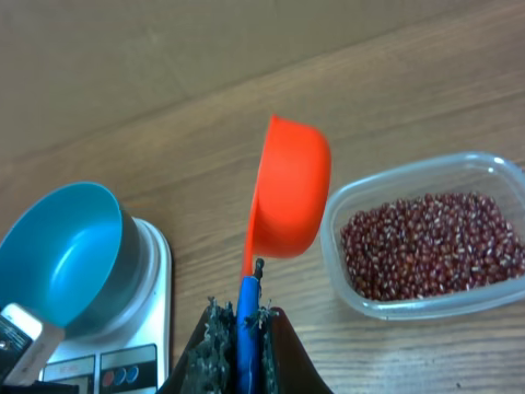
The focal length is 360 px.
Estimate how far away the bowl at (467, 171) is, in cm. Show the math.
Physical span: about 12.2 cm
Edge pixels: (421, 161), (459, 314)
Span in pixels = sqrt((459 - 421)^2 + (314 - 161)^2) = 158 px
Depth = focal length * physical span / span in pixels = 360 * 12.2 / 158 = 27.8 cm
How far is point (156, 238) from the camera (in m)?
0.416
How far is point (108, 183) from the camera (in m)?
0.535
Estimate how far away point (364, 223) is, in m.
0.318
